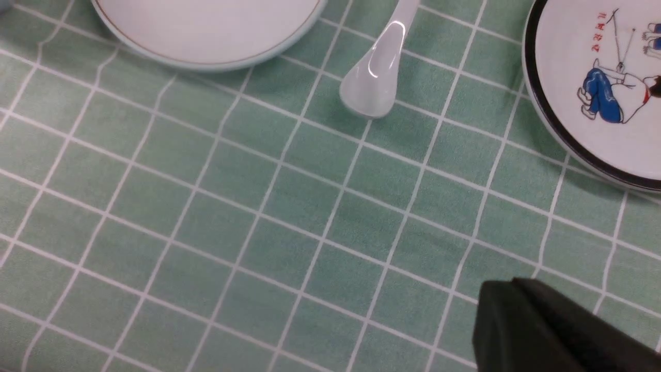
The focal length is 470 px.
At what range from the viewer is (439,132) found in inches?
13.55

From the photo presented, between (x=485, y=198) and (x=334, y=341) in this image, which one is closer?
(x=334, y=341)

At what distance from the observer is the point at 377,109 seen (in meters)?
0.324

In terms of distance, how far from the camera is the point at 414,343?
0.314 metres

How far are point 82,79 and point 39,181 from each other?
7.8 cm

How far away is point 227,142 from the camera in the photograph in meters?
0.334

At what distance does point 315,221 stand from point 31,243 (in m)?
0.190

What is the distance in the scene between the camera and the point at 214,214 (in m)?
0.324

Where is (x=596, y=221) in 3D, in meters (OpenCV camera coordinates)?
(0.184, 0.020, 0.339)

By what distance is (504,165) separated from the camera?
1.122 ft

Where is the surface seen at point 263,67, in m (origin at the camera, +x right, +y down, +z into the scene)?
(-0.057, -0.093, 0.346)

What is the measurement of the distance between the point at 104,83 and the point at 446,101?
0.817 feet

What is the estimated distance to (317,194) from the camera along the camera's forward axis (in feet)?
1.083

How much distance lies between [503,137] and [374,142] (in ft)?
0.314

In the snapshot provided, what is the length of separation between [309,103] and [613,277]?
0.249m

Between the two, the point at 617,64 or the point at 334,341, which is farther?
the point at 617,64

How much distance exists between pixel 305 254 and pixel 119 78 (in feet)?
0.609

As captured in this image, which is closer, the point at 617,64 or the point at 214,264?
the point at 214,264

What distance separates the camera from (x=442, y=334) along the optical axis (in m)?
0.316

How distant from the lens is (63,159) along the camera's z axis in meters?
0.327

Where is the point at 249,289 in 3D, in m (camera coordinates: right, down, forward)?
(-0.061, 0.064, 0.316)
